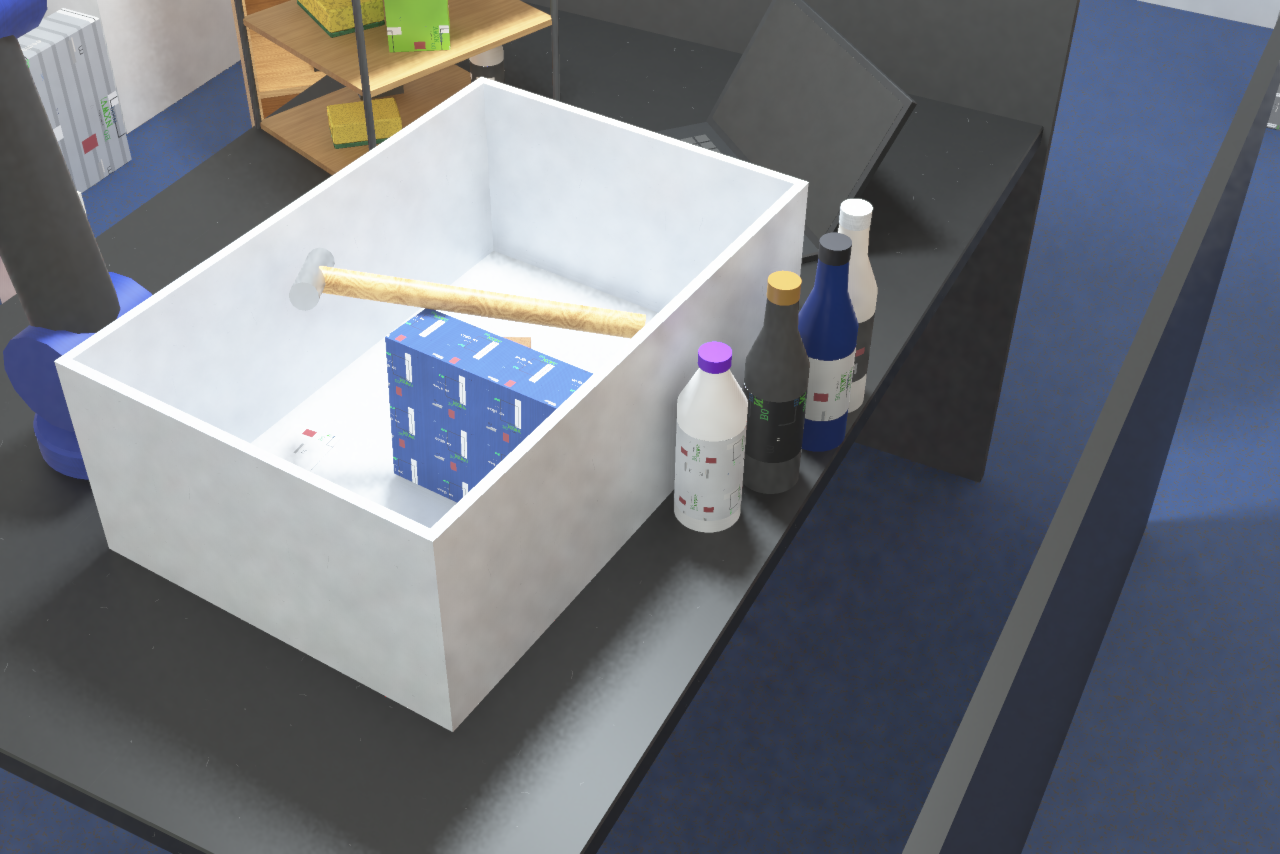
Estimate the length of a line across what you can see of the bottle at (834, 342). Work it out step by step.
Actual size ≈ 5.0 cm
Opposite edges: (803, 342), (855, 342)
Apparent size = 855 − 803 = 52 px
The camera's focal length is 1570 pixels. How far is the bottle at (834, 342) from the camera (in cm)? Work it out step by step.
Distance from the camera = focal length × actual size ÷ apparent size = 1570 × 5.0 ÷ 52 = 151.0 cm
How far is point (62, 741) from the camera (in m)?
1.286
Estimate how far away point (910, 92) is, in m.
2.140
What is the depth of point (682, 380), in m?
1.450
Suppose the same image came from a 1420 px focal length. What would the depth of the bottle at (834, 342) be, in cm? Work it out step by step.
Distance from the camera = focal length × actual size ÷ apparent size = 1420 × 5.0 ÷ 52 = 136.5 cm
